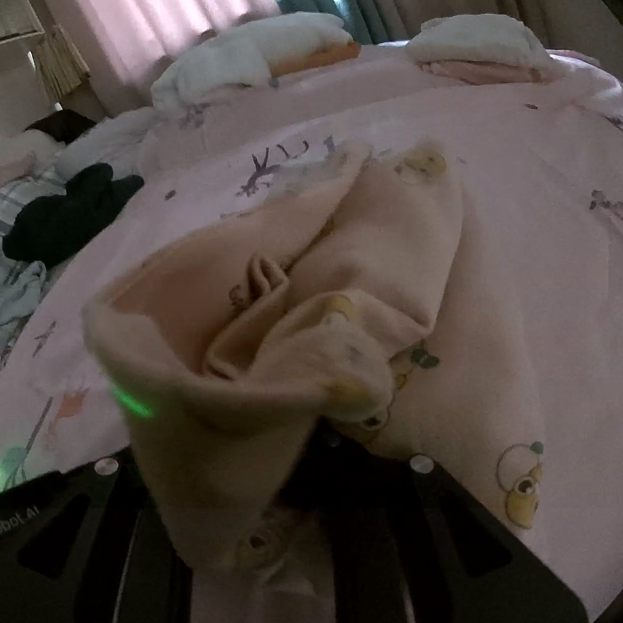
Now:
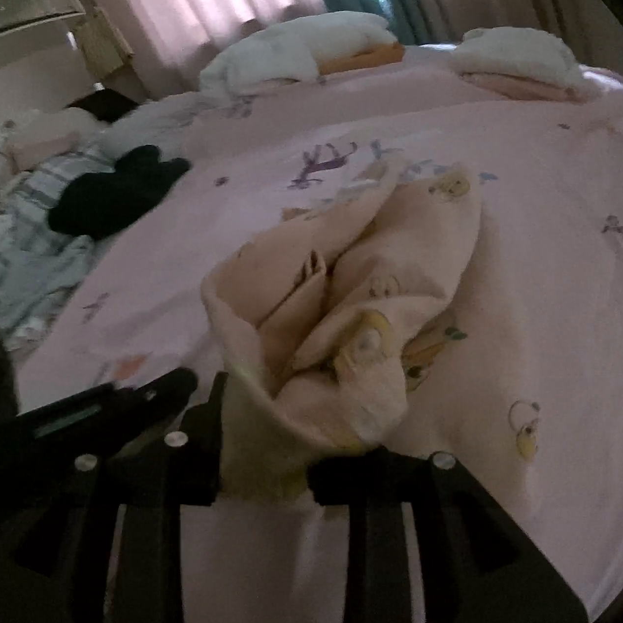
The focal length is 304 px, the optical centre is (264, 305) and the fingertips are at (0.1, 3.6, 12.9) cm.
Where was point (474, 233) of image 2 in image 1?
[457, 218]
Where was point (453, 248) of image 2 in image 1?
[432, 241]
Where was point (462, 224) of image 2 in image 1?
[441, 209]
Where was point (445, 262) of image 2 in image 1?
[424, 259]
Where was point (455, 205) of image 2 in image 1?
[431, 187]
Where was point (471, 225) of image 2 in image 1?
[452, 210]
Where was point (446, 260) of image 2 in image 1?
[426, 256]
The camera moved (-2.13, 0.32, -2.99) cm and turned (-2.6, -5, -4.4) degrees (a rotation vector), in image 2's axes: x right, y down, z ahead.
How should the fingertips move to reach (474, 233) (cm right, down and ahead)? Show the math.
Match in image 1: (457, 218)
Lens distortion: too large to triangulate
Depth ≈ 14.1 cm
Right of the camera ≈ 12.1 cm
Down from the camera ≈ -4.2 cm
From the fingertips = (right, down, depth) − fingertips = (12.1, -4.2, 14.1) − (0.1, 3.6, 12.9) = (12.0, -7.8, 1.2) cm
Between the fingers? no
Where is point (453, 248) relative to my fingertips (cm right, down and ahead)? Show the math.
Match in image 1: (432, 241)
Lens distortion: too large to triangulate
Depth ≈ 13.2 cm
Right of the camera ≈ 9.7 cm
Down from the camera ≈ -2.9 cm
From the fingertips = (right, down, depth) − fingertips = (9.7, -2.9, 13.2) − (0.1, 3.6, 12.9) = (9.6, -6.5, 0.3) cm
Between the fingers? no
